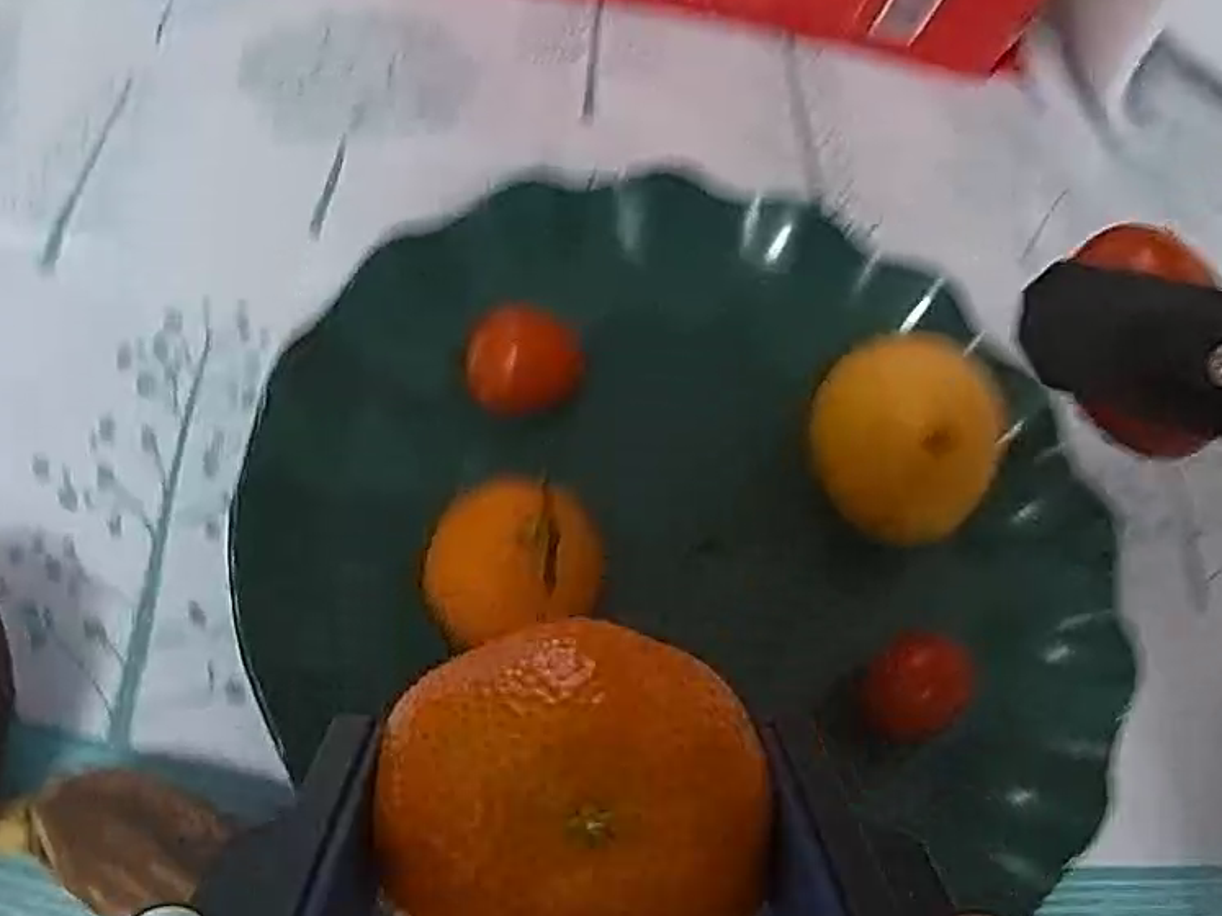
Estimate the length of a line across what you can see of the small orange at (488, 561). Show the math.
True span: about 4.1 cm
Endpoints: (422, 581), (597, 529)
Span in the image = sqrt((597 - 422)^2 + (581 - 529)^2) = 183 px
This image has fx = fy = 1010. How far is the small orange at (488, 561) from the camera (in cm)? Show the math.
Distance from the camera = focal length * true span / span in the image = 1010 * 4.1 / 183 = 22.6 cm
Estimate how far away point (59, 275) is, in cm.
27.5
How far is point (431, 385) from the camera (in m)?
0.268
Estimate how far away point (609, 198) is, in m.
0.294
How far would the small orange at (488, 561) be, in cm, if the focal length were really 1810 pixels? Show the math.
Distance from the camera = focal length * true span / span in the image = 1810 * 4.1 / 183 = 40.6 cm
